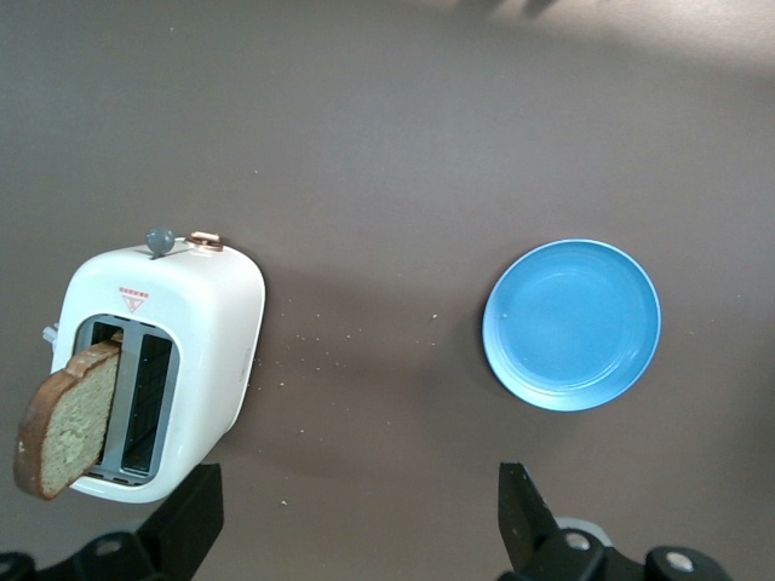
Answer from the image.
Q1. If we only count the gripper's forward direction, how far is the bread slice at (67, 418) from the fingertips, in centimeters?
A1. About 17.5 centimeters.

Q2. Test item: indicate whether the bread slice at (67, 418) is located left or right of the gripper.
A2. Left, that's it.

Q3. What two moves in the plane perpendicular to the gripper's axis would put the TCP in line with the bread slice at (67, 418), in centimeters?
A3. You'd move 22.9 centimeters to the left and 4.4 centimeters down.

